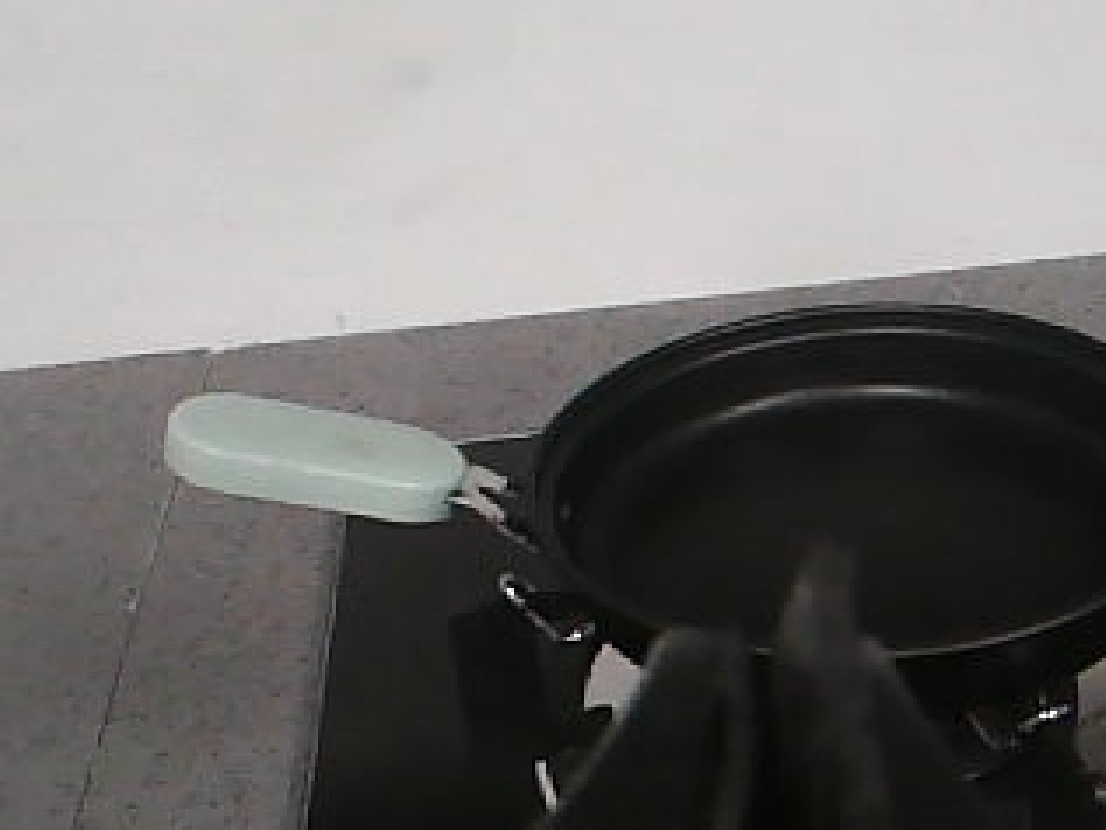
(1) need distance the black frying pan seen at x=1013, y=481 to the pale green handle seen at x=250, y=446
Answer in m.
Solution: 0.194 m
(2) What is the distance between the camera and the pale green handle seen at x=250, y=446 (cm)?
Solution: 37.9 cm
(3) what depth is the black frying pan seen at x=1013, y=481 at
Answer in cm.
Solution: 45.4 cm
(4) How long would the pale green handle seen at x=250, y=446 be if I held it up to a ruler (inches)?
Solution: 2.5 in
